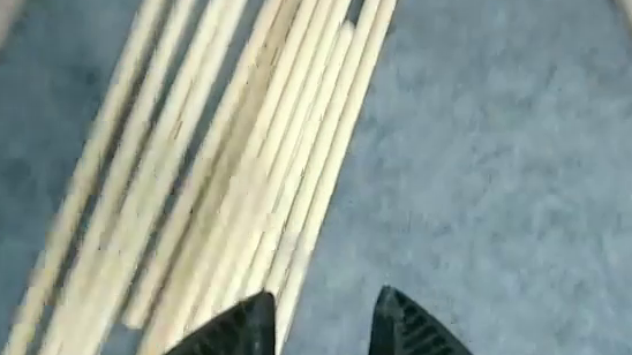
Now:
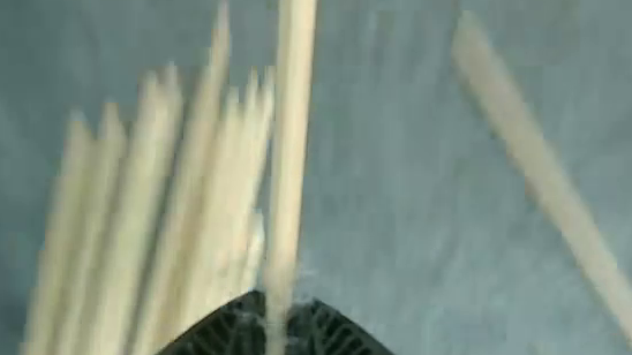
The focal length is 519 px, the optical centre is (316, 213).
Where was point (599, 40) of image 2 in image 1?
out of view
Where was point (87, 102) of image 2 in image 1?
out of view
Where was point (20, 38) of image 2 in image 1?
out of view
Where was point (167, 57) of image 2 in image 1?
out of view
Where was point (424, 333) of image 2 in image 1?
[487, 196]
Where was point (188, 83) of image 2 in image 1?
out of view
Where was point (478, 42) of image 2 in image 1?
out of view
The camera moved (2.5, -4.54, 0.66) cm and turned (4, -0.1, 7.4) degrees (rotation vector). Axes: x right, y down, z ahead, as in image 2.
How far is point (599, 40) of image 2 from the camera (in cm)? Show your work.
Same point in image 1: out of view, so can't triangulate
Depth ~ 20.9 cm
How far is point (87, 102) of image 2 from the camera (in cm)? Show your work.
Same point in image 1: out of view, so can't triangulate
Depth ~ 19.1 cm
